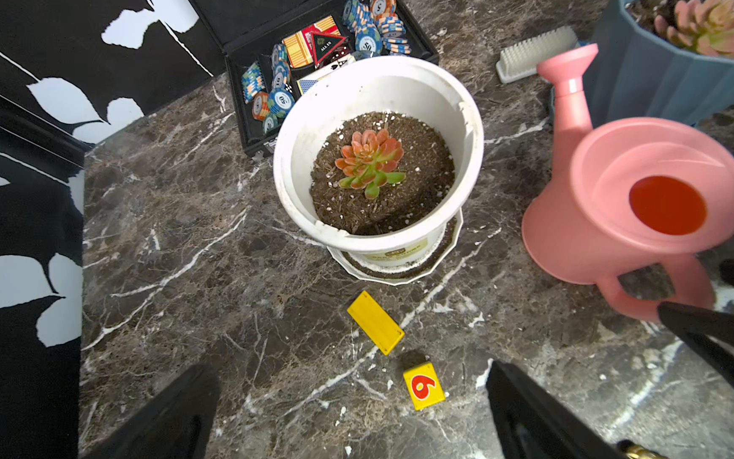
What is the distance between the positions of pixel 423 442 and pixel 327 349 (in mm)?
121

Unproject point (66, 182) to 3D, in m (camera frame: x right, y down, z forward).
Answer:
(-0.549, -0.079, 0.482)

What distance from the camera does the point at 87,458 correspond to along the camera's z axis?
59 mm

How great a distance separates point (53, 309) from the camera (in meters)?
0.396

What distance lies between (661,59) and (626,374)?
0.794 feet

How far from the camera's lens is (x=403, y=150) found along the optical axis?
0.265m

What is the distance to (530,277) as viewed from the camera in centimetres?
30.3

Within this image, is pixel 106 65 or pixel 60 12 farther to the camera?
pixel 106 65

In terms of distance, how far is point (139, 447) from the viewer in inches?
2.49

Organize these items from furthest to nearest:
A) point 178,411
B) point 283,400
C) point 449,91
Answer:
point 283,400
point 449,91
point 178,411

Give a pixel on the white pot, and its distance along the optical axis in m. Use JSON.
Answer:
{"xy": [286, 188], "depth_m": 0.221}

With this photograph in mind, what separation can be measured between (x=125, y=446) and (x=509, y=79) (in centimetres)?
44.4

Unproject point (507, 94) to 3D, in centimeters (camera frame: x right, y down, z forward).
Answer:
(18.0, -16.4, 37.1)

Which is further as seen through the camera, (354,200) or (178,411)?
(354,200)

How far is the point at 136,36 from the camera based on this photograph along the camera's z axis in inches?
16.45

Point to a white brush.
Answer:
(536, 55)

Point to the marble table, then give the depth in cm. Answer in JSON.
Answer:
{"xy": [172, 233], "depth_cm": 40.3}

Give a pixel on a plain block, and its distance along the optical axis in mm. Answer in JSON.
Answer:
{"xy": [374, 322], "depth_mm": 304}

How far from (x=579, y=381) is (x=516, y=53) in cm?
34.3

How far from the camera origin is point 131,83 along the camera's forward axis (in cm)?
46.6

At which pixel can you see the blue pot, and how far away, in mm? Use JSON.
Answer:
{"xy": [655, 75], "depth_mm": 232}

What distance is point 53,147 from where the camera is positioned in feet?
1.545
